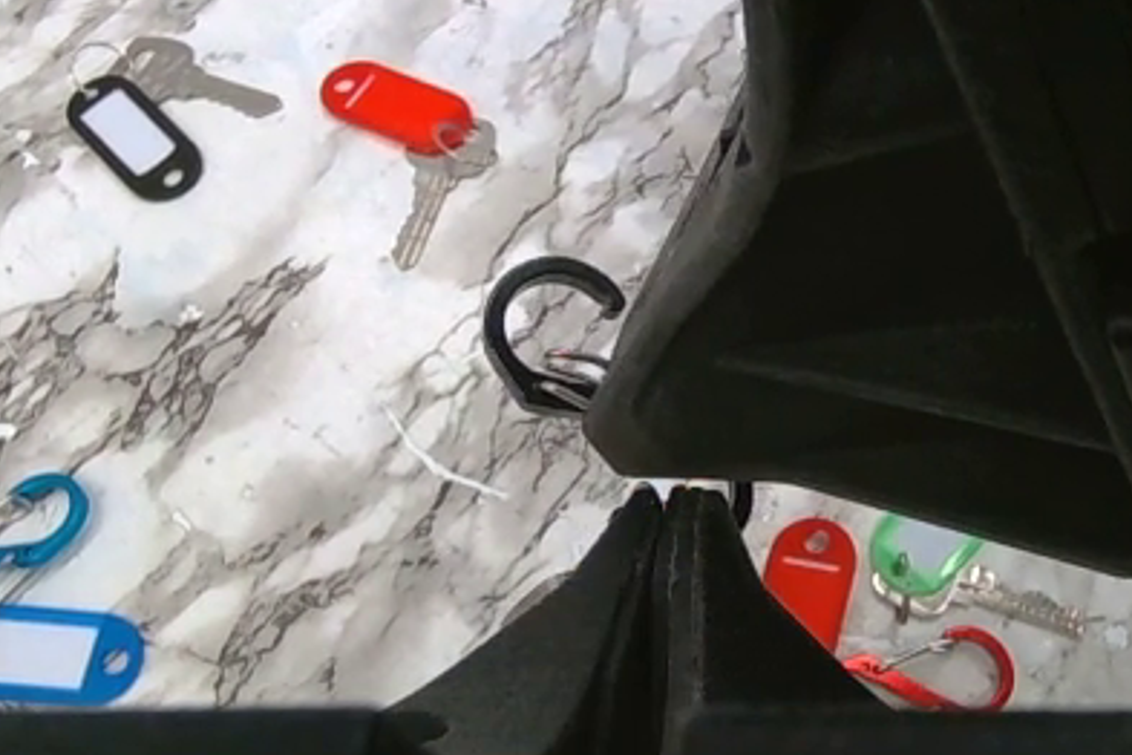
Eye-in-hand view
Let me know the depth of the red tag at <373, 99>.
33.6 centimetres.
gripper aperture needed for the black tag at <116, 116>?
2.1 centimetres.
